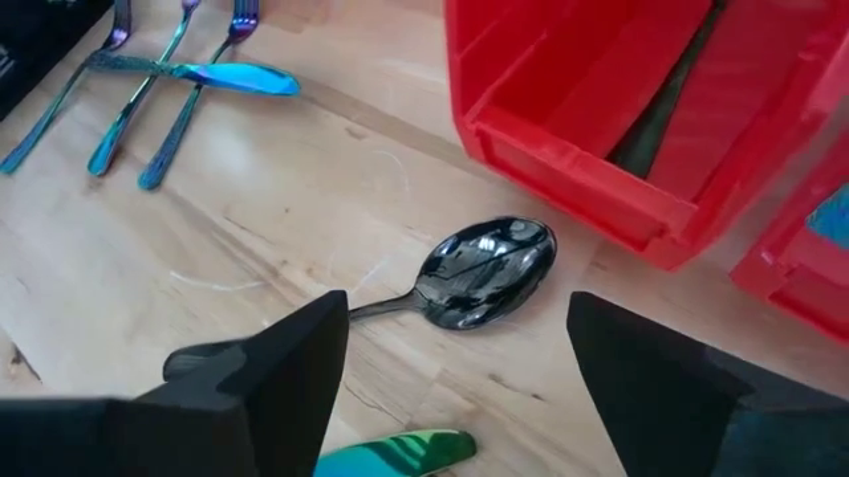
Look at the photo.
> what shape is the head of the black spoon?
a rounded oval
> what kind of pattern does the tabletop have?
light wood grain
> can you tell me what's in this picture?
a shiny black spoon lies on a wooden table between two dark gripper fingers, with iridescent blue and purple cutlery at the upper left and red plastic bins on the right.
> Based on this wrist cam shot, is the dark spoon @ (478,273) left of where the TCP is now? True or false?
false
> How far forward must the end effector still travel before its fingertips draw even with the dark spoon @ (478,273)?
around 71 mm
